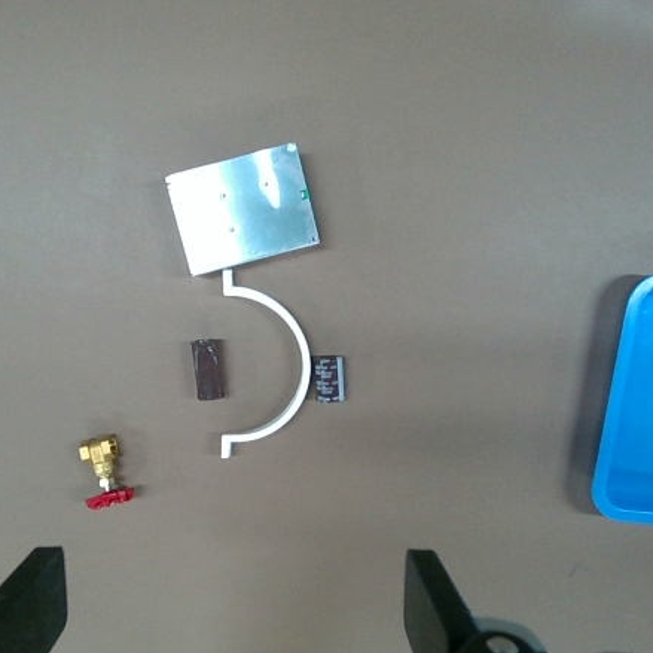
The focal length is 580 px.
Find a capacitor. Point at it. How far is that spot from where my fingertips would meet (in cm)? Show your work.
Where the fingertips would meet: pixel (234, 581), depth ≈ 16.4 cm
Capacitor: pixel (329, 378), depth ≈ 60.1 cm
Ahead = object depth - fingertip depth = 60.1 - 16.4 = 43.7 cm
Right of the fingertips ≈ 7.1 cm
Down from the fingertips ≈ -4.6 cm
Total distance = sqrt(ahead^2 + right^2 + down^2) = sqrt(43.7^2 + 7.1^2 + (-4.6)^2) = 44.5 cm
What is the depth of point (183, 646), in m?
0.673
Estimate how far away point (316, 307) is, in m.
0.610
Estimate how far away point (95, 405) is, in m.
0.630
